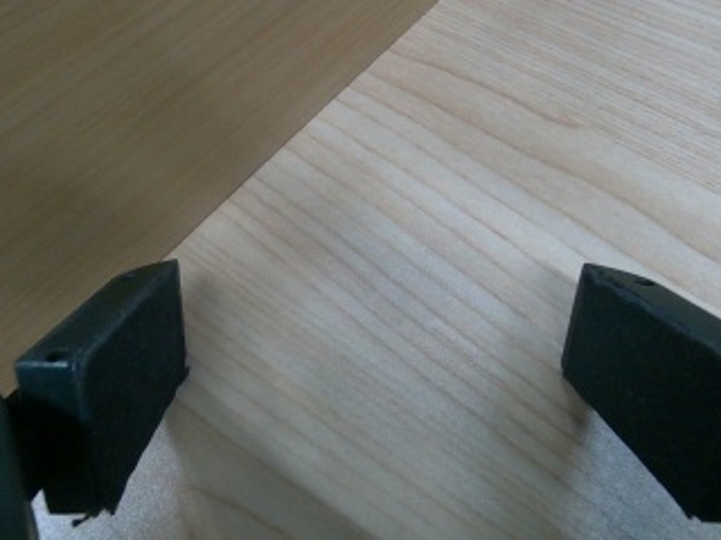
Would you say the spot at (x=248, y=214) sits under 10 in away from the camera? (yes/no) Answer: Yes.
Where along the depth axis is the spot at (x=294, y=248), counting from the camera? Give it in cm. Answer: The range from the camera to the spot at (x=294, y=248) is 11.6 cm.
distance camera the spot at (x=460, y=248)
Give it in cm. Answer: Seen from the camera, the spot at (x=460, y=248) lies at a depth of 11.8 cm.
